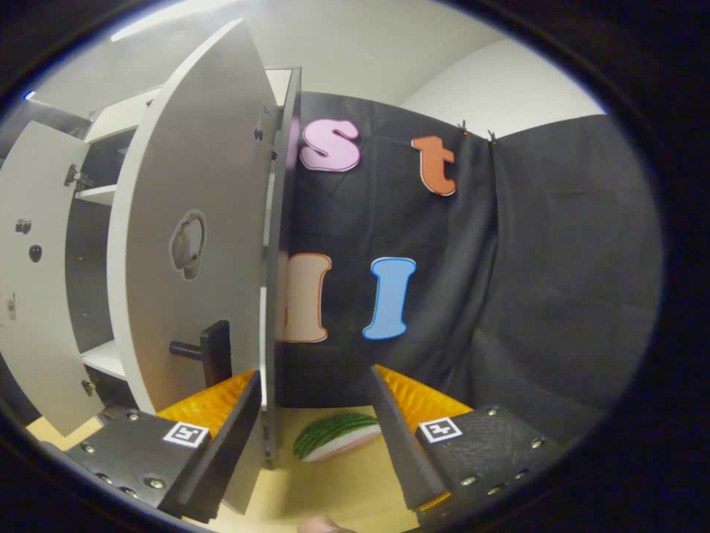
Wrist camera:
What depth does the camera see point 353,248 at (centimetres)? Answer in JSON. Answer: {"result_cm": 73.2}
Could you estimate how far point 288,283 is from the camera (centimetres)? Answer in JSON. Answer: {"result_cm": 67.9}
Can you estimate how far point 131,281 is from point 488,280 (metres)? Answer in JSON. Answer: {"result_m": 1.049}
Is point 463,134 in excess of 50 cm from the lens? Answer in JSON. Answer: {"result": true}
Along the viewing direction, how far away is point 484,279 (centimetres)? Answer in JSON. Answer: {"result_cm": 87.9}
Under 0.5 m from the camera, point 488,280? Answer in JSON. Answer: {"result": false}
